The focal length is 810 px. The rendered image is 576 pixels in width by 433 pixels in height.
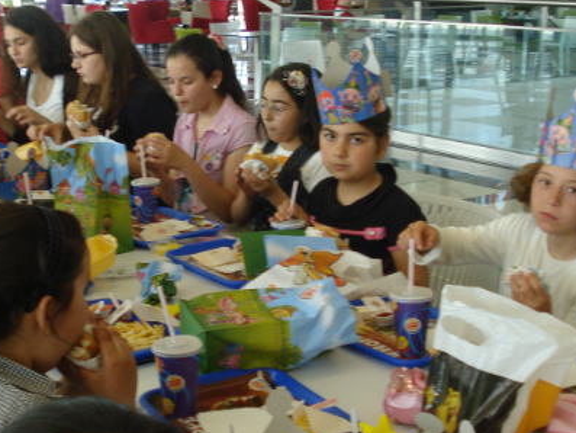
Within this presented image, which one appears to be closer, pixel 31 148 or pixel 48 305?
pixel 48 305

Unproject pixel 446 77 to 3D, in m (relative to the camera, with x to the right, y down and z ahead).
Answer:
(1.04, -0.91, 5.42)

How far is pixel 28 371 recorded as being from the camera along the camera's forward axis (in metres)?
1.18

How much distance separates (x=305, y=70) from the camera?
120 inches

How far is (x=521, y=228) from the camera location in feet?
7.39

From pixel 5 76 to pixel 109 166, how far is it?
1959 mm

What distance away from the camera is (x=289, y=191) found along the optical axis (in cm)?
297

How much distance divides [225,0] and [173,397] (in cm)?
1084

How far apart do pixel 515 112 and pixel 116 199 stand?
3.41 m

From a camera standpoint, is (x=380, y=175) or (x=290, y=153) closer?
(x=380, y=175)

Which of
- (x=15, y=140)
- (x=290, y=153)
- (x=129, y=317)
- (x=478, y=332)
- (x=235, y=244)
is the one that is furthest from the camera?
(x=15, y=140)

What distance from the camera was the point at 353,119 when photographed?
239cm

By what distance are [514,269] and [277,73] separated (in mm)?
1418

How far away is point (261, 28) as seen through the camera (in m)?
6.10

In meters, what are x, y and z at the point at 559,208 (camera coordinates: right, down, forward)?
(0.67, -0.02, 2.04)

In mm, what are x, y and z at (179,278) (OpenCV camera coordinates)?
(-282, 160, 2083)

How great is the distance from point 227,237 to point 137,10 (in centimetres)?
894

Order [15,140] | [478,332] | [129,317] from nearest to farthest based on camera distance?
1. [478,332]
2. [129,317]
3. [15,140]

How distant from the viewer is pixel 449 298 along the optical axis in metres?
1.26

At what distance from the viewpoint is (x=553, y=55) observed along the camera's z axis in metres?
4.71

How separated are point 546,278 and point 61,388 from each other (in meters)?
1.32

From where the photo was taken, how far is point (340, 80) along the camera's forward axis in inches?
96.6
